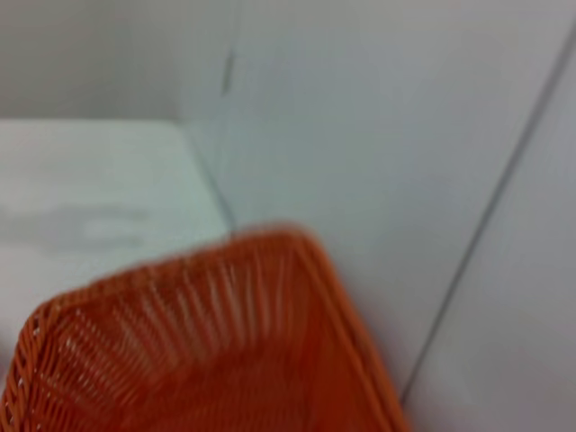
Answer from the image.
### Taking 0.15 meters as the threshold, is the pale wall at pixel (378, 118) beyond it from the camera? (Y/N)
Y

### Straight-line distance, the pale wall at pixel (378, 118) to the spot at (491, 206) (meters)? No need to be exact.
I get 0.11 meters.

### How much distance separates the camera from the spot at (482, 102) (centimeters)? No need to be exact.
Roughly 27 centimeters.

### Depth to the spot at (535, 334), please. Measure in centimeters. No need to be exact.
25 centimeters.

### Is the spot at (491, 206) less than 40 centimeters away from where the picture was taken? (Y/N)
Y

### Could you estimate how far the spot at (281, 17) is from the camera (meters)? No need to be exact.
Around 0.48 meters.

